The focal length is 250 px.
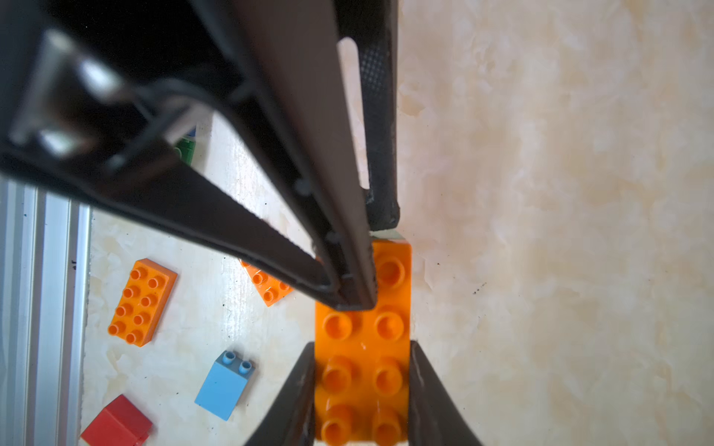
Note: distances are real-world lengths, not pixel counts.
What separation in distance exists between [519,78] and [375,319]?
236 mm

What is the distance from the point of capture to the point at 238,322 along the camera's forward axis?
22.4 cm

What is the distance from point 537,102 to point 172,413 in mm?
417

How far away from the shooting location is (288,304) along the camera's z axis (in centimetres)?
22.3

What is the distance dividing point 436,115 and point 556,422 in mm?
281

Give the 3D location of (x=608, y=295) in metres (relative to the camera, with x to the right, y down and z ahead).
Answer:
(0.224, 0.067, 0.223)

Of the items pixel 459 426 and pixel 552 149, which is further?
pixel 552 149

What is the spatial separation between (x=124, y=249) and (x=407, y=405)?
0.27 metres

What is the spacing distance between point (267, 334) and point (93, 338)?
157 mm

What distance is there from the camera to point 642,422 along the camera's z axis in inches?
8.99

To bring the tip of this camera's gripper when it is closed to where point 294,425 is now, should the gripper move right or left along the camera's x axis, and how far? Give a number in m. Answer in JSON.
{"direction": "left", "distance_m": 0.016}

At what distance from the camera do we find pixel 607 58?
214 mm

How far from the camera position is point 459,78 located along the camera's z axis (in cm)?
21.4

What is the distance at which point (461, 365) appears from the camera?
0.740 feet

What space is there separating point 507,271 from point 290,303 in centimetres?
19.5

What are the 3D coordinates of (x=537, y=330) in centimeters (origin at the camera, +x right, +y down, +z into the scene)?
(16.1, 9.7, 22.4)

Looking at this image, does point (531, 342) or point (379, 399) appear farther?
point (531, 342)

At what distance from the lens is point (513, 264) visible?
0.22 metres

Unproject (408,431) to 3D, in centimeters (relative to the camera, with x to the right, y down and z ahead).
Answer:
(1.6, 6.7, 8.3)

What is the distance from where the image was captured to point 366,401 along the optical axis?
0.08m

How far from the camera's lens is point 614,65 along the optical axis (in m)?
0.21

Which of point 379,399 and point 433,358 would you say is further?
point 433,358

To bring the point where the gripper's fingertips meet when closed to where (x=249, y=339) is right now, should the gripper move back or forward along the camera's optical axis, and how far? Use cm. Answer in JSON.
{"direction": "forward", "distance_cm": 13.0}

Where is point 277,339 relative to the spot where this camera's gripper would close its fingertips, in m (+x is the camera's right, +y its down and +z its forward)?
(-0.073, 0.053, 0.129)

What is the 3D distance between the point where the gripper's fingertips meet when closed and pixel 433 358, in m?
0.16
